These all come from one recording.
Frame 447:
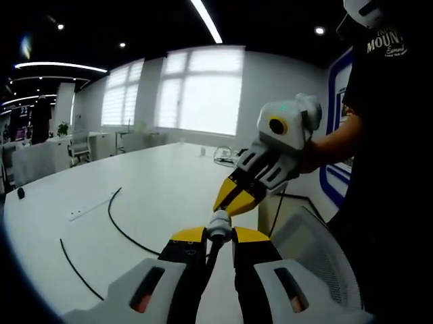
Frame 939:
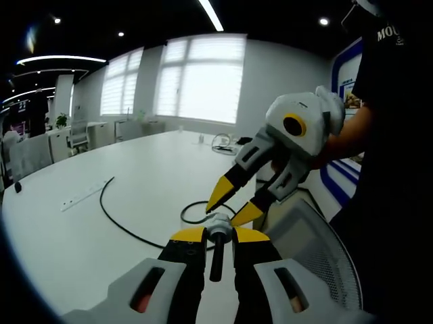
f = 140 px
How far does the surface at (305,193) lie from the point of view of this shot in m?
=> 2.24
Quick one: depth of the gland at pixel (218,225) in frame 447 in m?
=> 0.11
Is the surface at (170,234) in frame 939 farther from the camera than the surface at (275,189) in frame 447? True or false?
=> true
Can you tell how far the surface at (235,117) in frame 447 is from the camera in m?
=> 2.43
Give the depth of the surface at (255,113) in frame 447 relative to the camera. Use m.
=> 2.26
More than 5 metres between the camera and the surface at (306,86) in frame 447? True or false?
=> false
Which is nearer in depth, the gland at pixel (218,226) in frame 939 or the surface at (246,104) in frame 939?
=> gland at pixel (218,226) in frame 939
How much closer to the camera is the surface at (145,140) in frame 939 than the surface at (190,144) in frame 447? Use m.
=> 0.87
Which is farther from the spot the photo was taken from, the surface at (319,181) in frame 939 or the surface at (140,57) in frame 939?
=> surface at (140,57) in frame 939
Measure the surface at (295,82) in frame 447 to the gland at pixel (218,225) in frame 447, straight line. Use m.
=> 2.68
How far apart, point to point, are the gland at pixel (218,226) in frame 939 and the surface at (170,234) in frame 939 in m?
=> 0.29
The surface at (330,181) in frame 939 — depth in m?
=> 1.58
